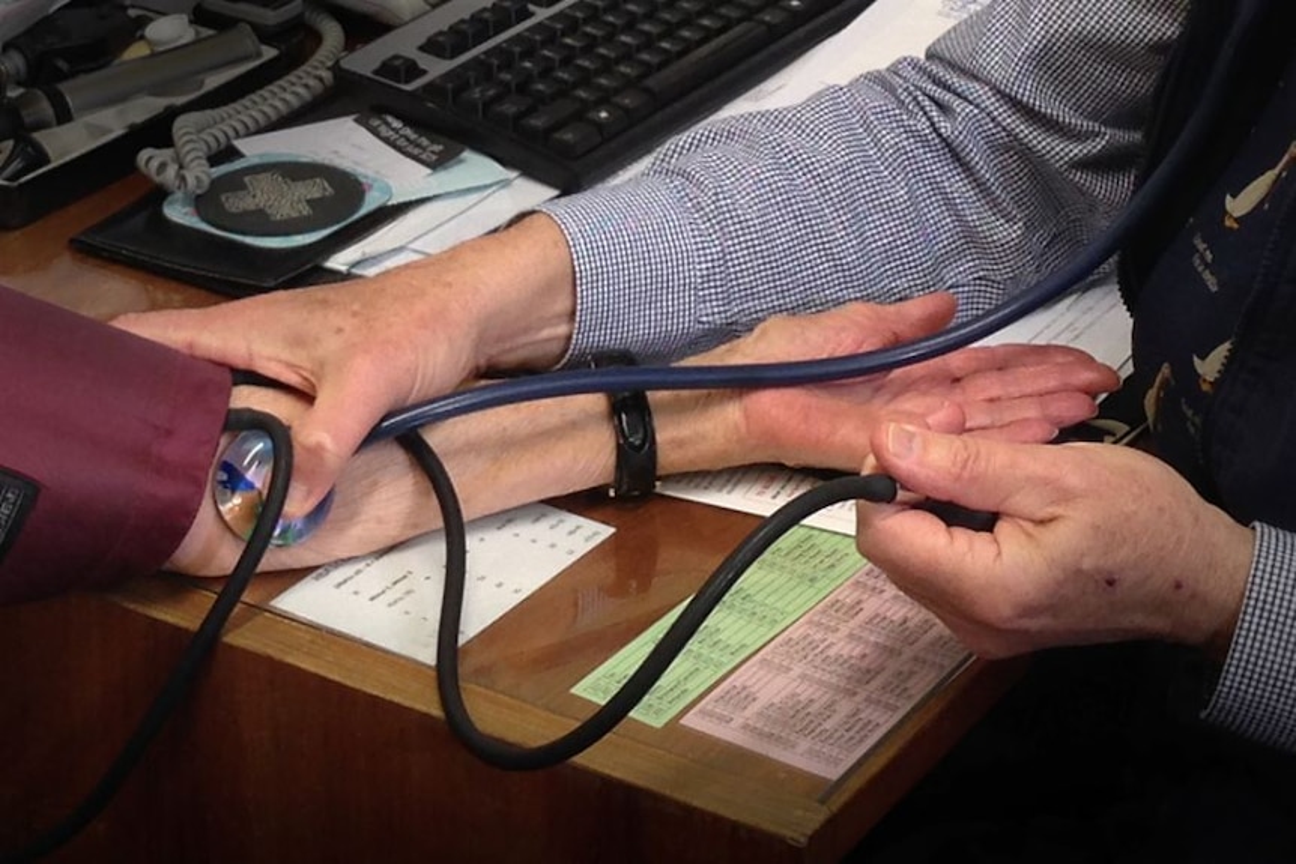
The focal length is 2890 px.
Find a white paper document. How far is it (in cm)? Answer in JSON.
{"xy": [418, 579], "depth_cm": 124.2}
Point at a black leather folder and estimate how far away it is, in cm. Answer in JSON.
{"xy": [215, 251], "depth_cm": 143.5}
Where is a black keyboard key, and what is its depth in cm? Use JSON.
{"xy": [707, 62], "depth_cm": 157.7}
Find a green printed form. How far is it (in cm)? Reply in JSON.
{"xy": [734, 622], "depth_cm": 120.7}
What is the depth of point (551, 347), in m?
1.381
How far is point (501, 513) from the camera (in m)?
1.289
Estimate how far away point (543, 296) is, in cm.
135.9
